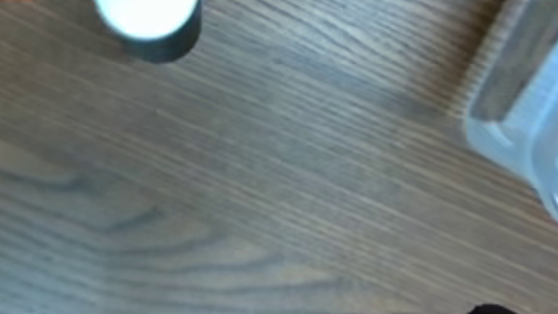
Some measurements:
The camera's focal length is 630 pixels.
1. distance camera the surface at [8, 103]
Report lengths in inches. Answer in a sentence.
The surface at [8, 103] is at a depth of 10.8 in.
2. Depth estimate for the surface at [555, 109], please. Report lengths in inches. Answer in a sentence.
Along the camera's viewing axis, the surface at [555, 109] is 8.5 in out.
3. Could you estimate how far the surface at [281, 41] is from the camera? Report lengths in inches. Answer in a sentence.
From where the picture was taken, the surface at [281, 41] is about 11.3 in away.
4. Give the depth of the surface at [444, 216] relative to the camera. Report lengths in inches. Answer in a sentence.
Relative to the camera, the surface at [444, 216] sits at a depth of 12.4 in.
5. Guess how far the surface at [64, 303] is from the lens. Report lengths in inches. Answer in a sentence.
The camera is separated from the surface at [64, 303] by 11.8 in.
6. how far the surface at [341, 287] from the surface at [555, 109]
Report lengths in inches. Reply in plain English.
Straight-line distance, the surface at [341, 287] to the surface at [555, 109]: 5.5 in.
